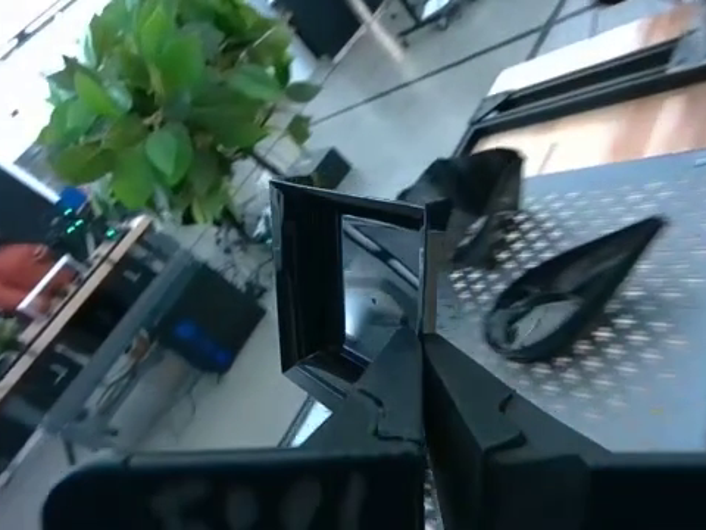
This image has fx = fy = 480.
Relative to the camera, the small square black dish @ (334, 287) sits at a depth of 0.5 feet.
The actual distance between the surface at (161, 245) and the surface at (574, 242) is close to 9.7 feet.
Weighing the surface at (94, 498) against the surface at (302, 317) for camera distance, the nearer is the surface at (94, 498).
